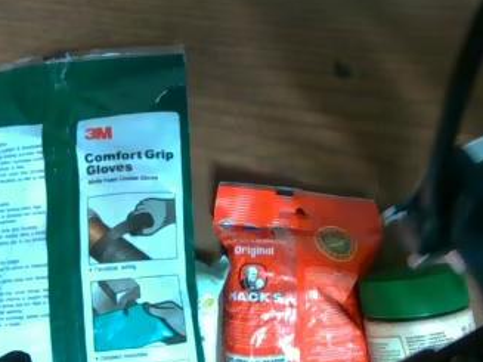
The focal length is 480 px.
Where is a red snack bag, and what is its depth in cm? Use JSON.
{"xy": [299, 237], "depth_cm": 30.1}
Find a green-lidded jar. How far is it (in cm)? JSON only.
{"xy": [414, 299], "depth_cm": 28.1}
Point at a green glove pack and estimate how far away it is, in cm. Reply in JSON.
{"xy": [76, 121], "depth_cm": 28.2}
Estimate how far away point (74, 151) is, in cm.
27.7
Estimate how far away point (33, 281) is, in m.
0.270
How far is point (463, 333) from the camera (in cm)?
28.2
